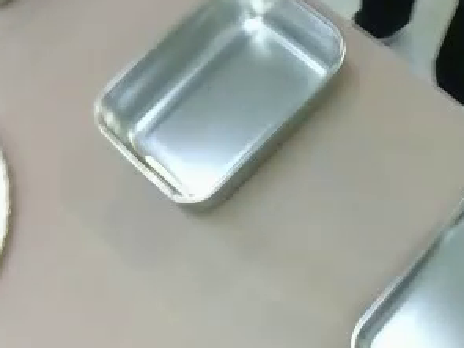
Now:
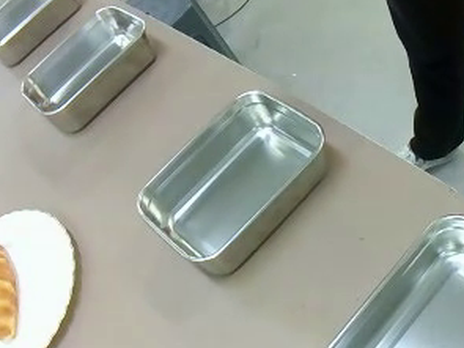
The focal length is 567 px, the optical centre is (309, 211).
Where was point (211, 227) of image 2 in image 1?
[186, 144]
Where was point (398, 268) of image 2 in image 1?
[439, 230]
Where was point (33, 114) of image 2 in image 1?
out of view
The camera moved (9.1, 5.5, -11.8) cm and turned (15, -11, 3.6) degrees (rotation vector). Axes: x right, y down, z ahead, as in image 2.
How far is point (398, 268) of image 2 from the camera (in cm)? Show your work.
Match in image 1: (439, 230)
Lens distortion: small
With the camera's turn undone = (439, 230) rotated by (-15, 11, -3.6) degrees = (576, 377)
Parallax in x = 576 − 398 = 178 px
Pixels from centre = 576 − 309 = 267 px
Depth = (focal length × move right − pixels from centre × move ahead) ÷ parallax = (567 × 9.1 − 267 × (-11.8)) ÷ 178 = (5159.7 − (-3150.6)) ÷ 178 = 8310.3 ÷ 178 = 46.7 cm
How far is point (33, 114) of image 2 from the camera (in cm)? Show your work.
Match in image 1: out of view, so can't triangulate
Depth by eye ≈ 77.5 cm
